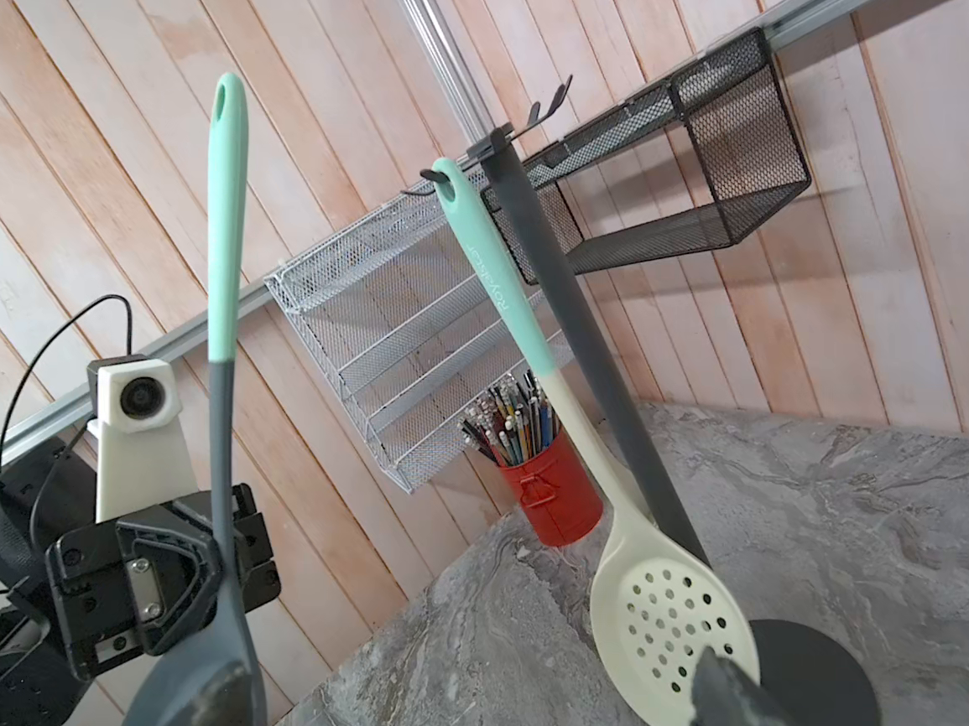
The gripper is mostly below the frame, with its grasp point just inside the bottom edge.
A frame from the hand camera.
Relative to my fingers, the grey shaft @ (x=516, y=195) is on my right.
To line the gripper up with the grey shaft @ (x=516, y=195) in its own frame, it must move 3.4 cm up.
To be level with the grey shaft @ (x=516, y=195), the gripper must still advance 23.6 cm.
